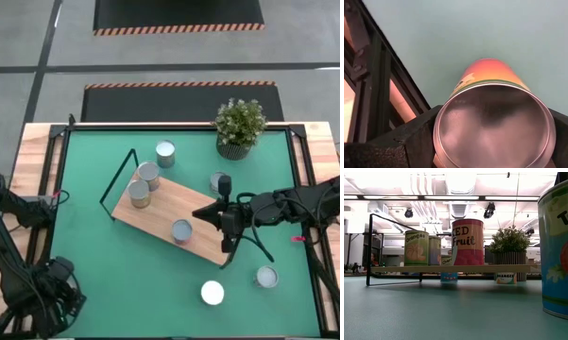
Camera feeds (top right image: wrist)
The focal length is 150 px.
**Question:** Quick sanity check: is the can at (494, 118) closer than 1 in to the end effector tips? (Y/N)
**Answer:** Y.

